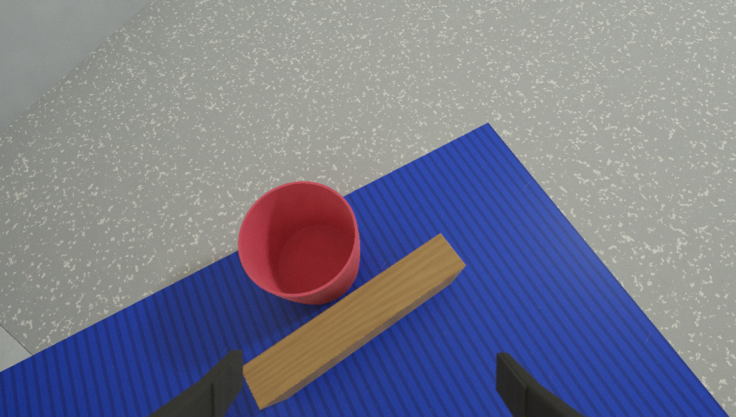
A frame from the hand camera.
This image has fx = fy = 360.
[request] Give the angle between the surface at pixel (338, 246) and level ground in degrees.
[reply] 0°
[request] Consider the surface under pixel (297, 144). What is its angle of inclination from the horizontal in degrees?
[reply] 0°
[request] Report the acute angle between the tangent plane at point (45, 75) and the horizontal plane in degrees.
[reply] 90°
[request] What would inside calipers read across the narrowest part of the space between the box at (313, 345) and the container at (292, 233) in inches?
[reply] 0.6 in
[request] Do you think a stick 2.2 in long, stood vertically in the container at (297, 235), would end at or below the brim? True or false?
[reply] True
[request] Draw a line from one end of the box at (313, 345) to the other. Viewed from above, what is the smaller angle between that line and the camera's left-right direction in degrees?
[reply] 33°
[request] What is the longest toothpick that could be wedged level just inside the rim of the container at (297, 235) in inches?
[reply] 4.4 in
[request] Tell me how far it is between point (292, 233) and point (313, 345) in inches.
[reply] 6.7 in
